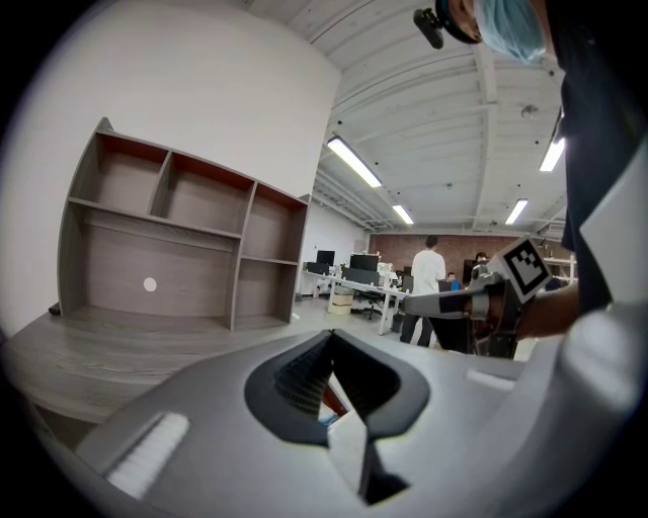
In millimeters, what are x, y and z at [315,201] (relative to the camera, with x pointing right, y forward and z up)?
(-258, 3874, 1471)

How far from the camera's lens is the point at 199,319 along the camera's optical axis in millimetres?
463

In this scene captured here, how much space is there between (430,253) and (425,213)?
9.412 feet

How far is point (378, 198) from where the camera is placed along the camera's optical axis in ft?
11.43

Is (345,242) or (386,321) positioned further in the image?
(345,242)

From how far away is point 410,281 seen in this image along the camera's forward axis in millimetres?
2036

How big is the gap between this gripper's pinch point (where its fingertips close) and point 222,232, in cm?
48.8

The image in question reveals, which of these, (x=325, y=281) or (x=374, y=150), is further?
(x=325, y=281)

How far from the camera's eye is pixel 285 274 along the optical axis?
2.319ft

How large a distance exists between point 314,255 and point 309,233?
0.60 m

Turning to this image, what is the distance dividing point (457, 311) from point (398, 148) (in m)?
2.60

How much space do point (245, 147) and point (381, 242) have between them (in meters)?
5.14

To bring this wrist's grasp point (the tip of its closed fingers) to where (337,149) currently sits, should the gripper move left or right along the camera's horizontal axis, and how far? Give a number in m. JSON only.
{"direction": "right", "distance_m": 0.144}

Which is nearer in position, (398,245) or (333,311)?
(333,311)

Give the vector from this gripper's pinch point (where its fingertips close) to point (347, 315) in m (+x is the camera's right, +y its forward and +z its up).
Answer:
(0.462, 2.938, -1.149)

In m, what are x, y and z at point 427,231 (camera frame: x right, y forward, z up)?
(3.217, 4.238, 0.832)

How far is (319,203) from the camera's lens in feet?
12.98

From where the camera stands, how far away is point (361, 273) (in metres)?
2.62

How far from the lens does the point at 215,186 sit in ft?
1.60

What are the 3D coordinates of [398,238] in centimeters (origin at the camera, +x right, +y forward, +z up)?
(243.9, 478.6, 64.7)

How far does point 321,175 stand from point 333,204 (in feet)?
4.17

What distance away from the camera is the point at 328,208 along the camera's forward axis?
13.862 feet

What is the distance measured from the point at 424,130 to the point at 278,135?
1.98m

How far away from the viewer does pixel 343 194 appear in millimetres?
3345

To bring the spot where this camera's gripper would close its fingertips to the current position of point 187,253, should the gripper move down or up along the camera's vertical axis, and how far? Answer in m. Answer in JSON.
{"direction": "up", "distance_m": 0.069}

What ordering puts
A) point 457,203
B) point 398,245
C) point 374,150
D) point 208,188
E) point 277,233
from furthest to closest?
point 398,245
point 457,203
point 374,150
point 277,233
point 208,188

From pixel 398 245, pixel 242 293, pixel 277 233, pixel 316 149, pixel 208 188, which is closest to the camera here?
pixel 208 188
